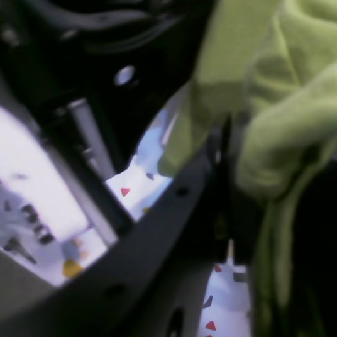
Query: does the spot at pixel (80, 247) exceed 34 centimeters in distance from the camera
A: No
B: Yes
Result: A
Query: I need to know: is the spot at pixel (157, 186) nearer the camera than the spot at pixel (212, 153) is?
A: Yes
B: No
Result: B
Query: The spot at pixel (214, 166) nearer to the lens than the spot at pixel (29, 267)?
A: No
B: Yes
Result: B
